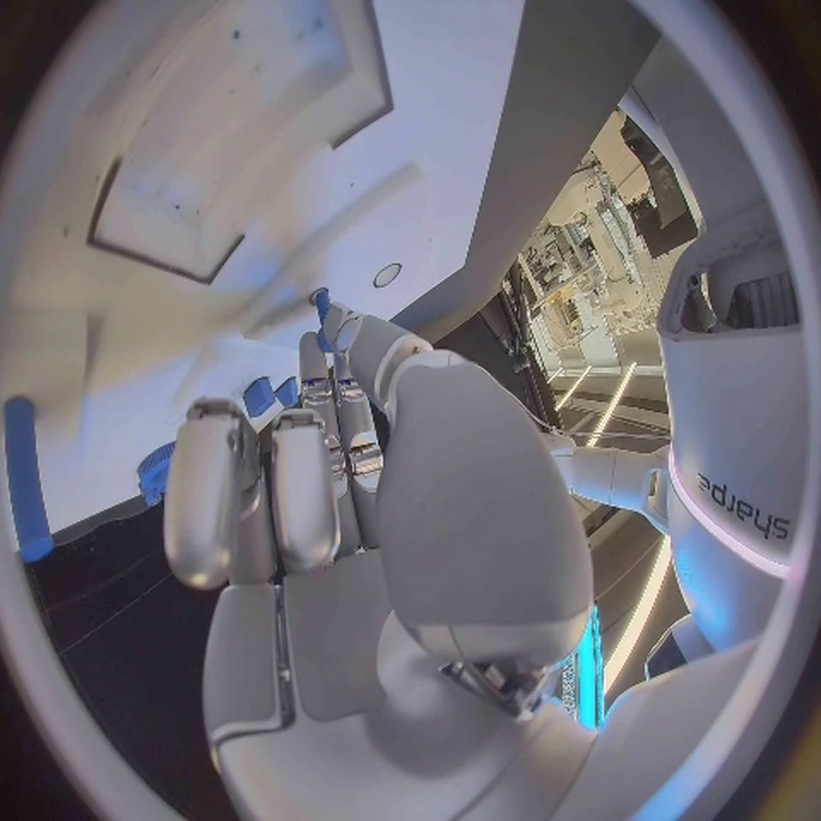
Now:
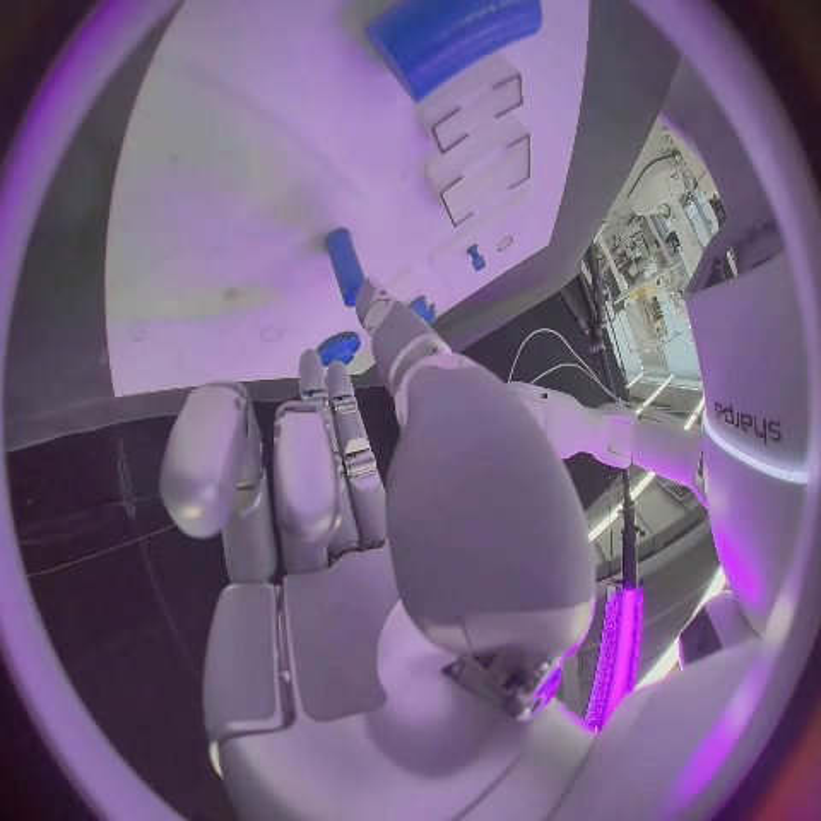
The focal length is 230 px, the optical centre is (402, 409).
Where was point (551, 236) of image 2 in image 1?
[466, 258]
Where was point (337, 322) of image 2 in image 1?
[148, 442]
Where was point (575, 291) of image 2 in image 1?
[496, 309]
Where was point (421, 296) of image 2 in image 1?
[262, 380]
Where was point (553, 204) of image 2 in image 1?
[471, 204]
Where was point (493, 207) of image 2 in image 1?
[342, 213]
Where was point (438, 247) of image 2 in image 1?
[250, 310]
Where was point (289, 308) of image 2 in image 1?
[63, 462]
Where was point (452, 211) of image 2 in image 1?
[180, 257]
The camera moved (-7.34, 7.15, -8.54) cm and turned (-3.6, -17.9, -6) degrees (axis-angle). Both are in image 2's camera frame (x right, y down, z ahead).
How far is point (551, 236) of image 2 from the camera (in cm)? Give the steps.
In image 1: (466, 258)
Lens distortion: too large to triangulate
Estimated depth ≈ 25.9 cm
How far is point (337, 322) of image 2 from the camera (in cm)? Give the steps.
In image 1: (148, 442)
Lens distortion: too large to triangulate
Estimated depth ≈ 24.5 cm
